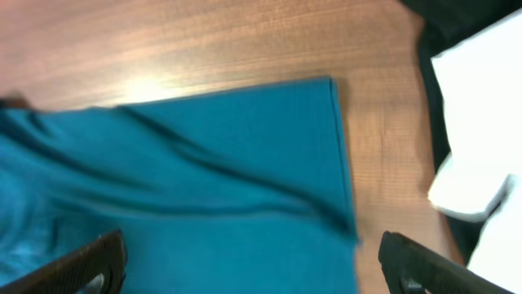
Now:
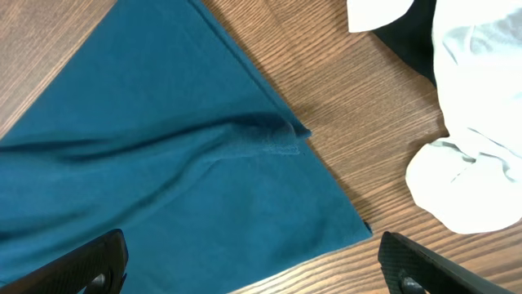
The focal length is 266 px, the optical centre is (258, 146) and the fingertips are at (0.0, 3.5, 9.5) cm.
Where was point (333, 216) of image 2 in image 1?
out of view
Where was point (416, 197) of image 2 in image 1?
out of view
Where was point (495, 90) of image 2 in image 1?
out of view
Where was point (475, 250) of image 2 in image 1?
out of view
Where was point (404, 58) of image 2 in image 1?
[459, 244]
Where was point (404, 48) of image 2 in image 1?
[464, 241]
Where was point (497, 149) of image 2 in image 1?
out of view
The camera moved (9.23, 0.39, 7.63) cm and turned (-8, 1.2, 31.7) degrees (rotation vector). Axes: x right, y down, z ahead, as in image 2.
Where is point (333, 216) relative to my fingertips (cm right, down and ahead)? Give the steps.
Same point in image 1: out of view, so can't triangulate
Depth by eye ≈ 25.4 cm
Right of the camera = (x - centre x) * depth / focal length = (333 - 258) * 25.4 / 266 = 7.2 cm
Down from the camera = (y - centre y) * depth / focal length = (216 - 146) * 25.4 / 266 = 6.7 cm
From the fingertips = (right, down, depth) - fingertips = (7.2, 6.7, 25.4) - (0.0, 3.5, 9.5) = (7.2, 3.2, 15.9) cm
Between the fingers? no
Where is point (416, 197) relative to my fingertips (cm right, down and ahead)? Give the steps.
Same point in image 1: out of view, so can't triangulate
Depth by eye ≈ 22.5 cm
Right of the camera ≈ 13.5 cm
Down from the camera ≈ 4.4 cm
From the fingertips = (right, down, depth) - fingertips = (13.5, 4.4, 22.5) - (0.0, 3.5, 9.5) = (13.5, 0.9, 13.0) cm
Between the fingers? no
